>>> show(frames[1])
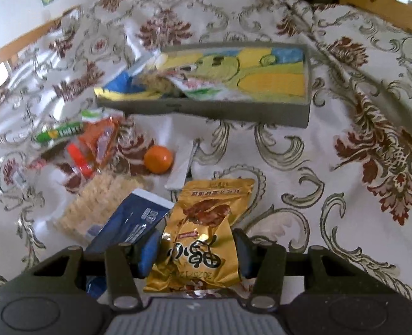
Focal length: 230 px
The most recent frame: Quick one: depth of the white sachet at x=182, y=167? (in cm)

The camera sees the white sachet at x=182, y=167 at a depth of 27.1 cm.

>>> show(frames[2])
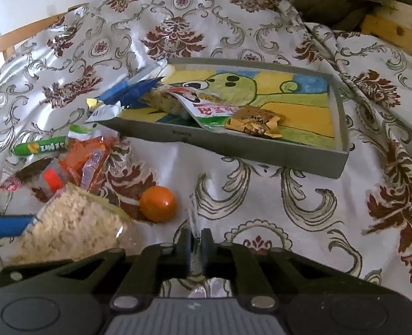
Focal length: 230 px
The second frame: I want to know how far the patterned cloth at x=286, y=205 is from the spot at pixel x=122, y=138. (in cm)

The patterned cloth at x=286, y=205 and the spot at pixel x=122, y=138 sit about 21.3 cm from each other.

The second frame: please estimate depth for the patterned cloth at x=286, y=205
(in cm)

From the lens, the patterned cloth at x=286, y=205 is about 20.8 cm away.

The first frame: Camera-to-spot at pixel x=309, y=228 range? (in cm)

The camera's distance to the spot at pixel x=309, y=228 comes out to 18.7 cm.

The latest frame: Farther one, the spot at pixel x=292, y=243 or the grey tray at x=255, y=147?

Given the spot at pixel x=292, y=243 and the grey tray at x=255, y=147, the farther one from the lens is the grey tray at x=255, y=147.

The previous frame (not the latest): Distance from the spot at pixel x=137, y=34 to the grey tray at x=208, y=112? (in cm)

The distance from the grey tray at x=208, y=112 to the spot at pixel x=137, y=34 is 44.0 cm.

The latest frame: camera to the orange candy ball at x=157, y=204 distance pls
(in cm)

The image puts the orange candy ball at x=157, y=204 at a depth of 20.8 cm.

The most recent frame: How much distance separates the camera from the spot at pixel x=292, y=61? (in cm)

The depth at the spot at pixel x=292, y=61 is 49.5 cm.

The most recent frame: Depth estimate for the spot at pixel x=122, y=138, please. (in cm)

The distance from the camera to the spot at pixel x=122, y=138 is 28.8 cm.

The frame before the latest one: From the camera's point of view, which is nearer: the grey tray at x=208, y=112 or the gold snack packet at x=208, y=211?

The nearer to the camera, of the grey tray at x=208, y=112 and the gold snack packet at x=208, y=211, is the gold snack packet.

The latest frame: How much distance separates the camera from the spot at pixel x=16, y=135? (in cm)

The spot at pixel x=16, y=135 is at a depth of 27.7 cm.

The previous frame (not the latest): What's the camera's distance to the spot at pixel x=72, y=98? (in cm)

The spot at pixel x=72, y=98 appears at a camera distance of 42.5 cm.

